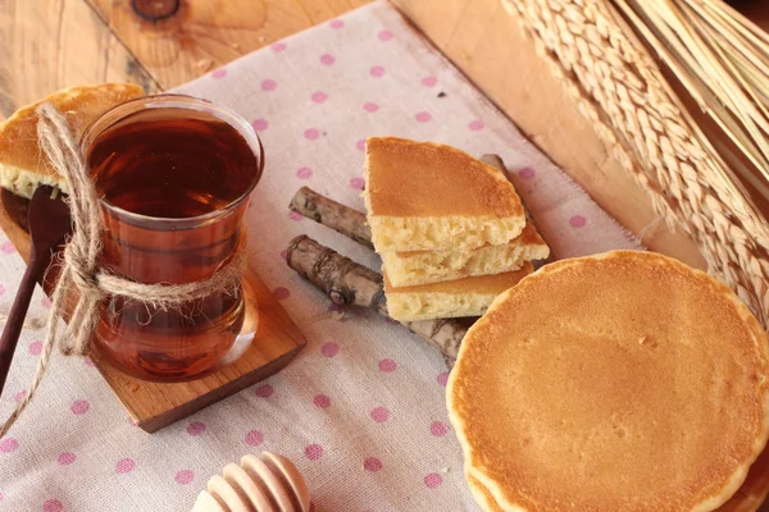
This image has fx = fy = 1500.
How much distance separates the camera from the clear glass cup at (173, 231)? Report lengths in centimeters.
47.5
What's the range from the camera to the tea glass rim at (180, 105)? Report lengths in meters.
0.496
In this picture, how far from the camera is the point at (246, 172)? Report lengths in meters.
0.493
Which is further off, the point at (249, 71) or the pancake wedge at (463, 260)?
point at (249, 71)
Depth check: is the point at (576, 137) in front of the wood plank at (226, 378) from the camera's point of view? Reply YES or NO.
NO
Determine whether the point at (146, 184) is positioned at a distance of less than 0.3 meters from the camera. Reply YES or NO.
NO
